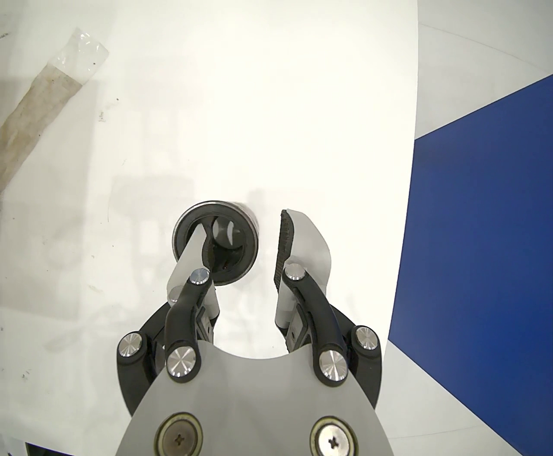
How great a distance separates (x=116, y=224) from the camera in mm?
194

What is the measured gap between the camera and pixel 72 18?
0.183m

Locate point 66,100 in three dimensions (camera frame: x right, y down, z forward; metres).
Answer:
(-0.186, -0.118, 0.186)

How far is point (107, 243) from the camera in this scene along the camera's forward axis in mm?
194

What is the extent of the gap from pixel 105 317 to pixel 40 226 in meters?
0.107

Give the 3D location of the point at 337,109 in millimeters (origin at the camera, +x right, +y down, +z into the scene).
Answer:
(74, -117, 206)

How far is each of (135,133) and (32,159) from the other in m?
0.103

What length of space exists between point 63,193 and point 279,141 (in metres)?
0.208

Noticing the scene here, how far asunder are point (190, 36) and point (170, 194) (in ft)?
0.513

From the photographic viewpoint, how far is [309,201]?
20.6cm

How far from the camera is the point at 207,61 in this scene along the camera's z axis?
19.5cm

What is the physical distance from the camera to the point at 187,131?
195 millimetres

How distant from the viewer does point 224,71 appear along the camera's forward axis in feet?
0.644

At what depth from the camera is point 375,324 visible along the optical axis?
0.711 ft

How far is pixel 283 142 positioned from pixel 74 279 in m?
0.239

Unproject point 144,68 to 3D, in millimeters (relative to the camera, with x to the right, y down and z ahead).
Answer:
(-113, -149, 190)

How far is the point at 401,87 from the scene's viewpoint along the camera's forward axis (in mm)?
210

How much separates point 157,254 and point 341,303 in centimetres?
18.7
